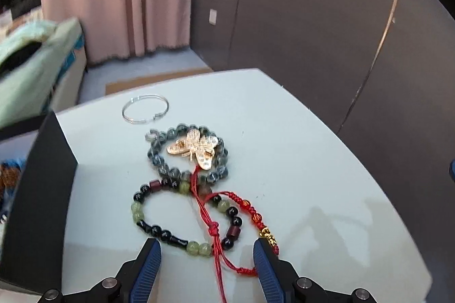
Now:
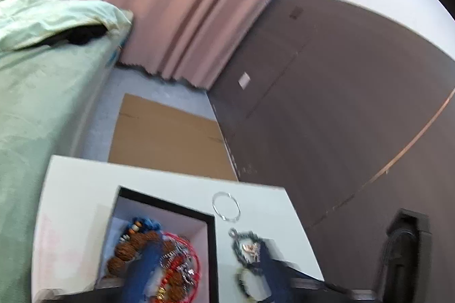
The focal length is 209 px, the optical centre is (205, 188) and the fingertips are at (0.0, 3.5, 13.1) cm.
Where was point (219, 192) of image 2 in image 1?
[136, 98]
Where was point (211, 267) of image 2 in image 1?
[27, 184]
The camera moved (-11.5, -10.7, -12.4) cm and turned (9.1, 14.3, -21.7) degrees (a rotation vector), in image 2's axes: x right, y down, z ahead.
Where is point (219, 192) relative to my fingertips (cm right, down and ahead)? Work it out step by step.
In image 1: (136, 98)
Lens distortion: noticeable, but triangulation still works here
Without the rotation = (136, 98) rotated by (-9.1, -14.3, 21.7) degrees = (115, 99)
Shift in x = 115 - 219 = -104 px
Pixels from centre = 115 - 205 = -90 px
Depth = (focal length × move right - pixels from centre × move ahead) / shift = (209 × (-11.5) - (-90) × (-12.4)) / (-104) = (-2403.5 - 1116) / (-104) = -3519.5 / (-104) = 33.8 cm
Right of the camera = (x - centre x) × depth / focal length = (219 - 205) × 33.8 / 209 = 2.3 cm
Down from the camera = (y - centre y) × depth / focal length = (192 - 188) × 33.8 / 209 = 0.6 cm
From the fingertips = (right, down, depth) - fingertips = (2.3, 0.6, 33.8) - (0.0, 3.5, 13.1) = (2.3, -2.9, 20.7) cm
Between the fingers? no
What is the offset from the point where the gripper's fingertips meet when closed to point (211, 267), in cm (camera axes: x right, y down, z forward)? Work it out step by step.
In image 1: (27, 184)
Lens distortion: too large to triangulate
Depth ≈ 18.8 cm
Right of the camera ≈ 0.5 cm
Down from the camera ≈ 7.5 cm
From the fingertips = (right, down, depth) - fingertips = (0.5, 7.5, 18.8) - (0.0, 3.5, 13.1) = (0.5, 4.0, 5.7) cm
Between the fingers? no
